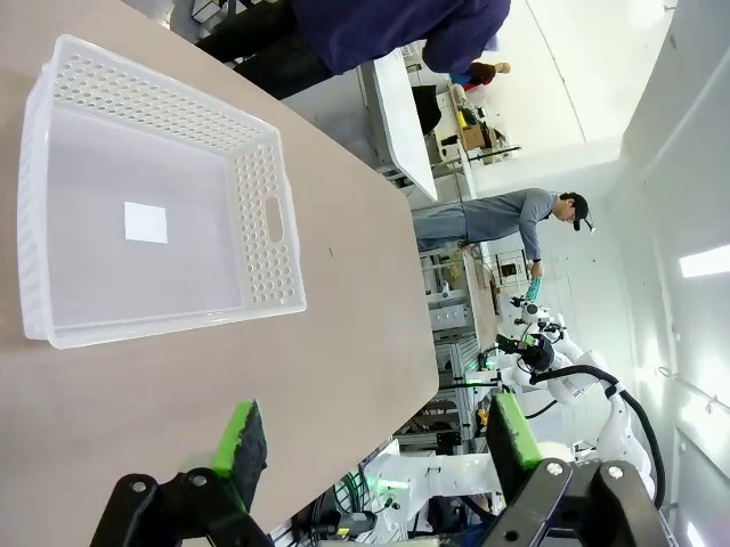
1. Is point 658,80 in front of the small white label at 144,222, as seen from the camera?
No.
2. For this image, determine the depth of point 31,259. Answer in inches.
8.4 inches.
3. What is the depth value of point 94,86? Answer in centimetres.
28.5 centimetres.
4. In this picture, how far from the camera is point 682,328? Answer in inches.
121.5 inches.
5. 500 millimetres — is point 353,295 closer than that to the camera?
No.
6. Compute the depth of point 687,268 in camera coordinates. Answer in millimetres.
2886 millimetres.
